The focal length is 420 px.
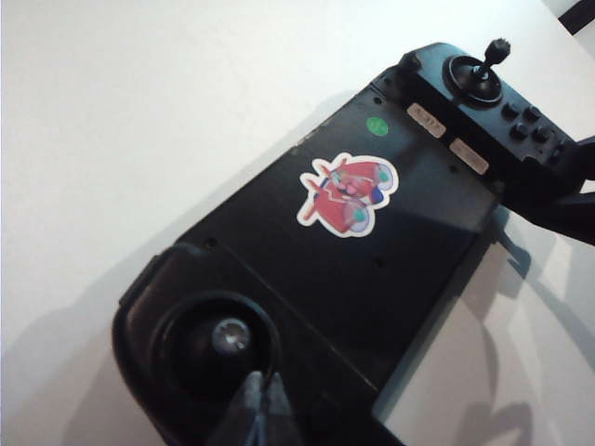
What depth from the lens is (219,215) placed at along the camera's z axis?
141 millimetres

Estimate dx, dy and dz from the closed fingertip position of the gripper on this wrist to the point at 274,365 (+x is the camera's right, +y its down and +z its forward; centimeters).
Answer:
(0.1, 0.1, 2.3)

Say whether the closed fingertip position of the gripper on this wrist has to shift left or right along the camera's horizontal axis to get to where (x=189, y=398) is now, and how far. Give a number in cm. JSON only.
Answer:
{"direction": "left", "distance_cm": 2.0}

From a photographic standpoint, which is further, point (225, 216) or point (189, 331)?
point (225, 216)

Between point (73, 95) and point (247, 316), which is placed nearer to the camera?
point (247, 316)

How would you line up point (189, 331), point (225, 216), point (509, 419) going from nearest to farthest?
1. point (189, 331)
2. point (225, 216)
3. point (509, 419)

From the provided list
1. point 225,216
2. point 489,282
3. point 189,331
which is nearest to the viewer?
point 189,331

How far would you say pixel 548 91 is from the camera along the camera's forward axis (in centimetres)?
30.7

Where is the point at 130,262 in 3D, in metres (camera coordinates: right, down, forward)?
(-0.061, 0.013, 0.147)

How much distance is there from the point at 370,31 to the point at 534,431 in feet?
0.737

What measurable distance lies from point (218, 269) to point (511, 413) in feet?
0.506

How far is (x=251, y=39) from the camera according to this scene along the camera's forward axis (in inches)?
8.12

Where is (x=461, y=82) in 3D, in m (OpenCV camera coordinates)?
(0.072, -0.066, 0.196)

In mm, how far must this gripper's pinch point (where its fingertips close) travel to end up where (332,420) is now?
33

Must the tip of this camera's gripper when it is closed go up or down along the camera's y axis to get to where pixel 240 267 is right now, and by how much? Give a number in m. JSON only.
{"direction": "up", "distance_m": 0.024}

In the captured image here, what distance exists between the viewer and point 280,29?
0.217 meters

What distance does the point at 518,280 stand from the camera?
0.225 meters

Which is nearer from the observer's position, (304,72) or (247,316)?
(247,316)

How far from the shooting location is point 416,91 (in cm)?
19.6

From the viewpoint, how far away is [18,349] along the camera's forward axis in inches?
4.95

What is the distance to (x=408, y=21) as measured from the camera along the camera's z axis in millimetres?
265

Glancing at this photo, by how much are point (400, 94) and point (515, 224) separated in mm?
105

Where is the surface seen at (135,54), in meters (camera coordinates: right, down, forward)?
(-0.071, -0.071, 0.177)

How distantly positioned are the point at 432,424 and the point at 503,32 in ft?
0.908

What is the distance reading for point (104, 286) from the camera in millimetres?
141

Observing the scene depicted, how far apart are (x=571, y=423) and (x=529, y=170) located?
12.5 centimetres

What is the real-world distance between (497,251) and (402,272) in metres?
0.098
